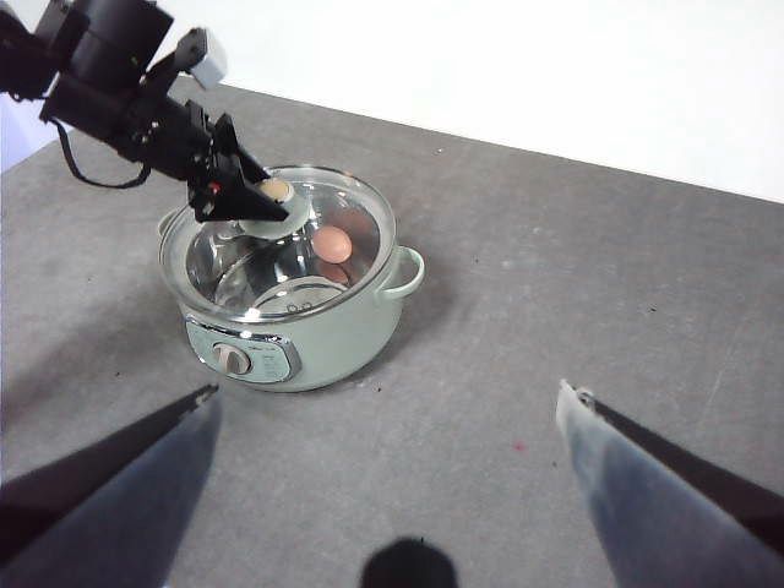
| forward fingertip travel left to the pot at (284, 319) (meters) | 0.345 |
| forward distance from fingertips along the gripper's pointing direction to the knob at (233, 360) (meters) | 0.357 |
| the knob at (233, 360) lateral side vs the fingertips | left |
| sideways move to the pot at (284, 319) (meters) | 0.106 to the left |
